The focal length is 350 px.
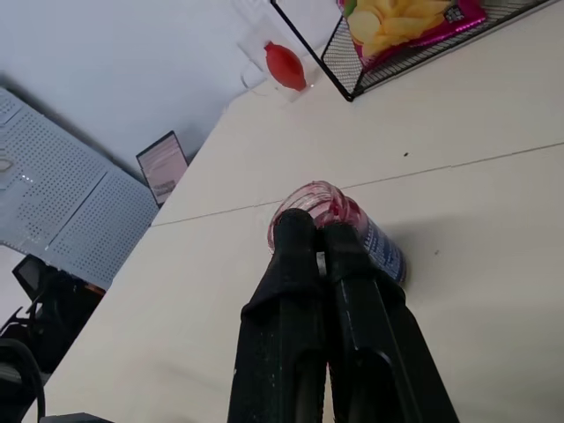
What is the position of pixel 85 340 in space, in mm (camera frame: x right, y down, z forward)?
(-319, 214, 568)

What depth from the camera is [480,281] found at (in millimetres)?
191

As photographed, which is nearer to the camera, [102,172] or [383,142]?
[383,142]

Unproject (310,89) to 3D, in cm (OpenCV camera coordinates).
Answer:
(5.2, -19.5, 55.4)

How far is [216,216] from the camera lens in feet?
1.67

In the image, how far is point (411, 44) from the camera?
1.243 ft

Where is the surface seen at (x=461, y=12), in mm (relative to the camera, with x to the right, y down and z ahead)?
(179, -194, 335)

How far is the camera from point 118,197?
1.42 m

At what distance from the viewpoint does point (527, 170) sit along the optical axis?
8.34 inches

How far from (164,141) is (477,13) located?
89.0 centimetres

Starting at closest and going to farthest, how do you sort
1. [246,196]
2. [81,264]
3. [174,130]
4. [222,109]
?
[246,196] → [222,109] → [174,130] → [81,264]

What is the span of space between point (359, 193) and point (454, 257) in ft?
0.38

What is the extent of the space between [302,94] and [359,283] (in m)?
0.54

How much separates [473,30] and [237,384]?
1.312ft

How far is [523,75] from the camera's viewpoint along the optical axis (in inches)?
10.27

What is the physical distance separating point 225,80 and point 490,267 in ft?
2.54

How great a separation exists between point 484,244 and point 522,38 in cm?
20.2

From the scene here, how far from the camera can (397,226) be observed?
0.26 metres

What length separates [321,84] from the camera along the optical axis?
53.7cm

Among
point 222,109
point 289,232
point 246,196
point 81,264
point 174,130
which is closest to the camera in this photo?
point 289,232

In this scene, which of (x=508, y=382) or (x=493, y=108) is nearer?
(x=508, y=382)

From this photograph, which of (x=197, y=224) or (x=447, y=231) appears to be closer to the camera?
(x=447, y=231)

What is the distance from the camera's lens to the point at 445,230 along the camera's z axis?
0.23 meters
